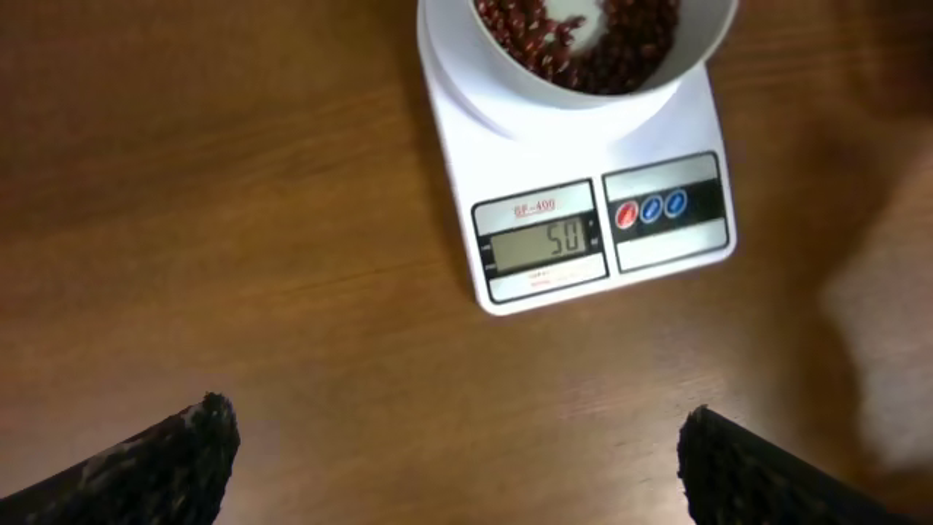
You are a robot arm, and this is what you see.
In gripper terms, how much left/right and up/down until the tool tip points at the bowl at (575, 59)? Reply in plain English.
To center the bowl at (575, 59) on the tool axis, the gripper moves 5cm to the right and 6cm up.
What's the depth to the bowl at (575, 59)? Reply in plain English.
The estimated depth of the bowl at (575, 59) from the camera is 23cm.
Determine whether the scale at (592, 255) is within 11cm of the end-effector fingertips.
No
